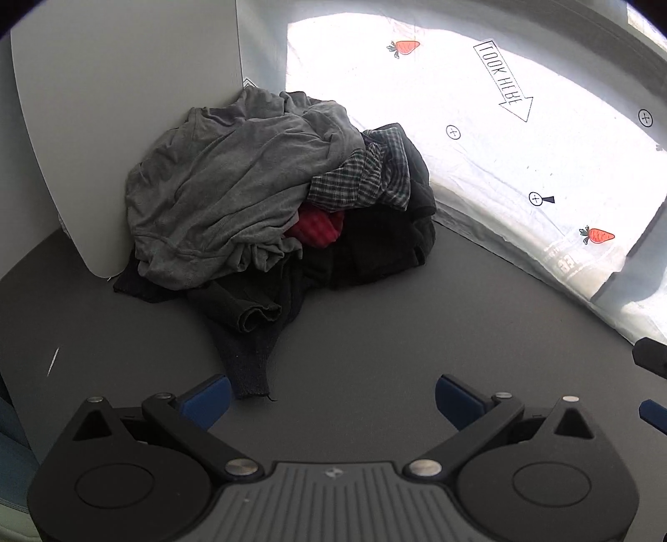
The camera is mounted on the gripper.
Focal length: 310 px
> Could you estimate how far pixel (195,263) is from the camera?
375 mm
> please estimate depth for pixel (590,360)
405 mm
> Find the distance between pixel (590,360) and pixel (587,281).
162 mm
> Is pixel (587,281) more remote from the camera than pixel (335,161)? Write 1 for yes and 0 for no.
1
